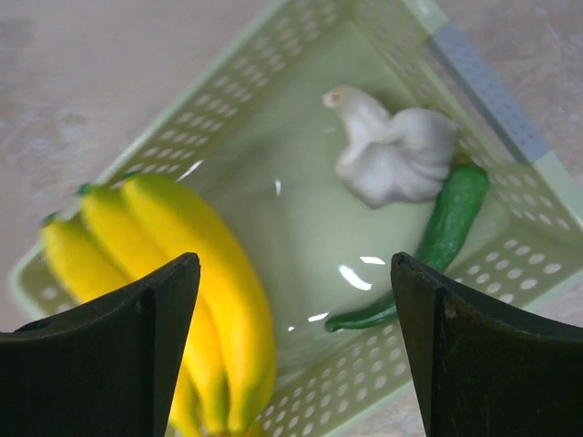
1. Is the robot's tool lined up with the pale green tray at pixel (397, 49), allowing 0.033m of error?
No
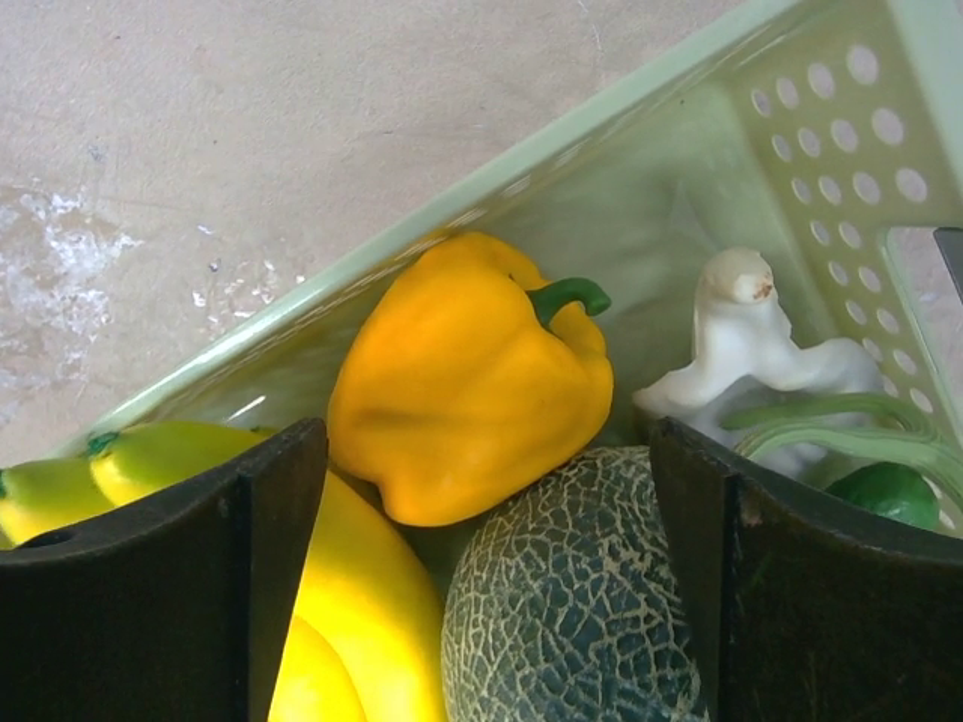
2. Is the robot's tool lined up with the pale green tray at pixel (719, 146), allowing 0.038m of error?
No
